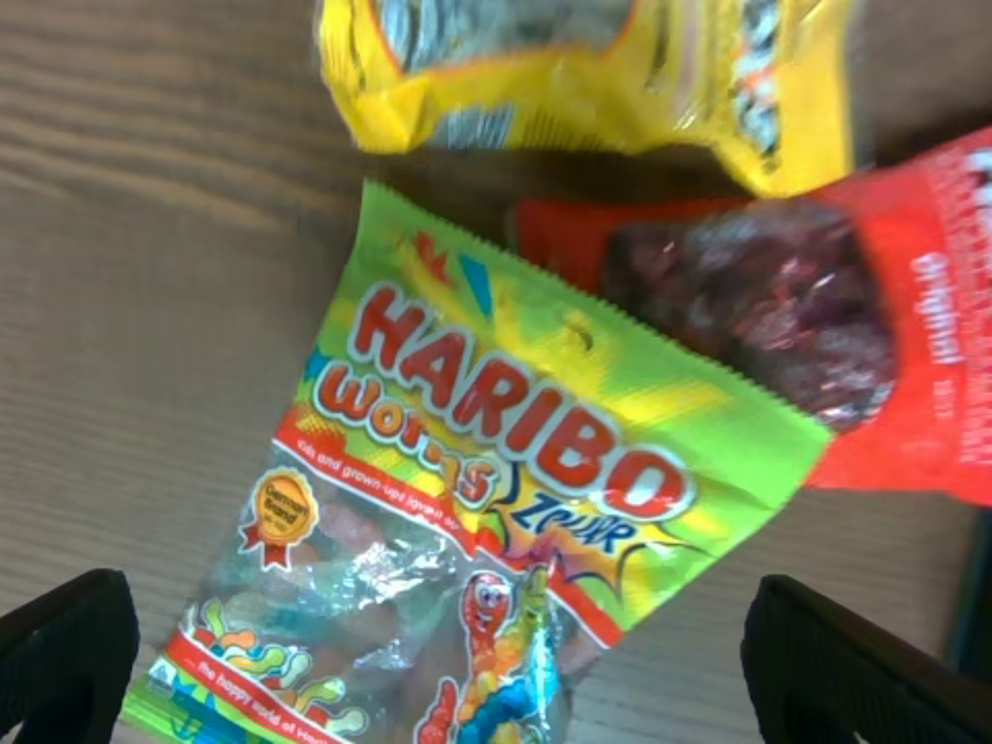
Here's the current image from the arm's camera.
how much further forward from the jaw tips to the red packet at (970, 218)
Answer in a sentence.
The remaining forward travel before the fingers are even with the red packet at (970, 218) is 4.6 in.
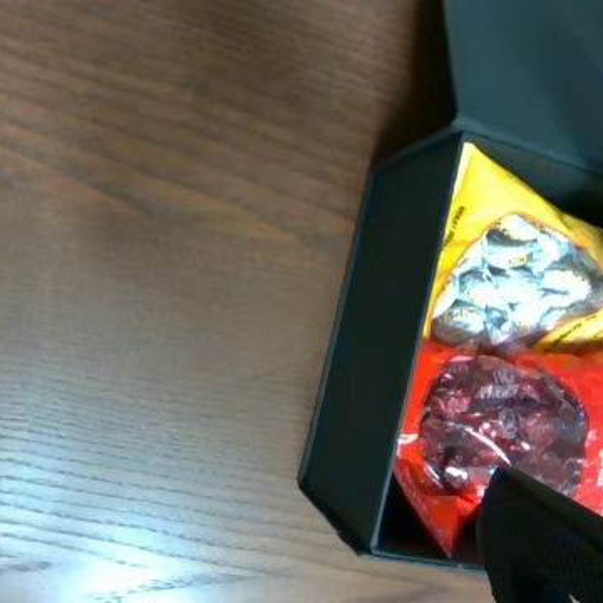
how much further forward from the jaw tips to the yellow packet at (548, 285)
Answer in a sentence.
The remaining forward travel before the fingers are even with the yellow packet at (548, 285) is 6.2 in.
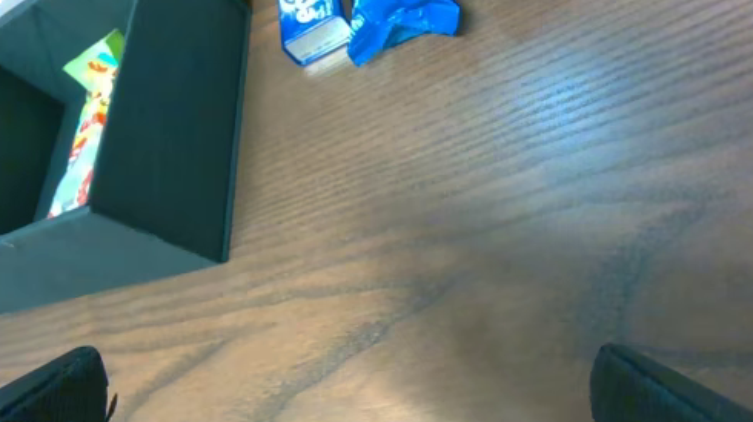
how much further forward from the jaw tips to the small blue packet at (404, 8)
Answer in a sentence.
The remaining forward travel before the fingers are even with the small blue packet at (404, 8) is 6.7 in.
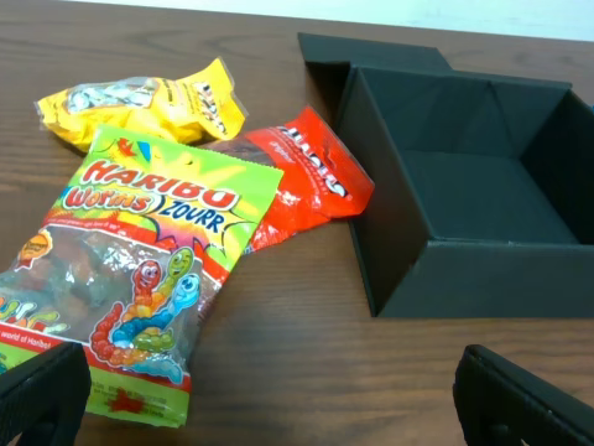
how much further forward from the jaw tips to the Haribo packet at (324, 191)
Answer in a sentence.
The remaining forward travel before the fingers are even with the Haribo packet at (324, 191) is 7.7 in.
